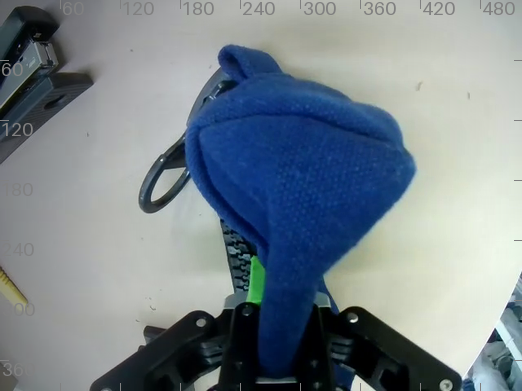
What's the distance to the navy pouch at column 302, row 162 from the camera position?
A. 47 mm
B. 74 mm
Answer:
B.
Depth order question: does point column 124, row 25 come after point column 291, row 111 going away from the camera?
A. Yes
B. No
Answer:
A.
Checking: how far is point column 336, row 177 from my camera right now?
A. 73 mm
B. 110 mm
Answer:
A.
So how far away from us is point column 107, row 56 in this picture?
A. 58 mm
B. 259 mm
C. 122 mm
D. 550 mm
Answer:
C.
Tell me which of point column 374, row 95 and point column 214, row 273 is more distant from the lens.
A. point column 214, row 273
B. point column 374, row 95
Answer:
A.
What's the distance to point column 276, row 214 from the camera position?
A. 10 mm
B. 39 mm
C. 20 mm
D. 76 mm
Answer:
D.
